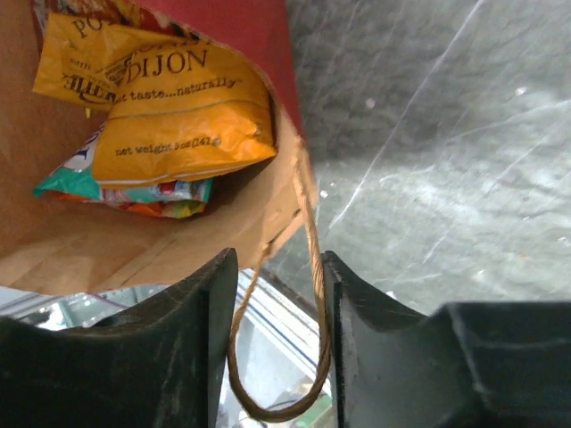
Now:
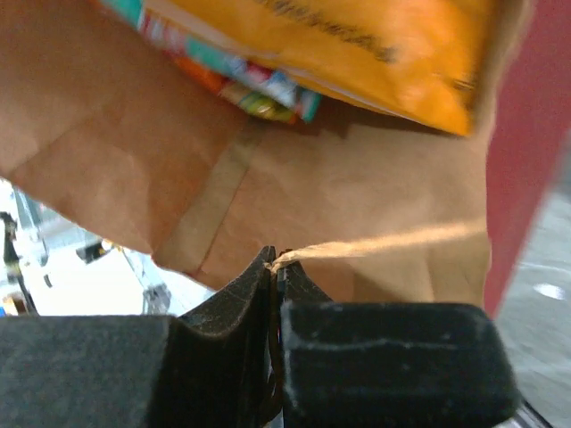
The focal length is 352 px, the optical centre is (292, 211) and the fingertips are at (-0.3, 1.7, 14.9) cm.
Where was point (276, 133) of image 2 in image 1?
[196, 221]
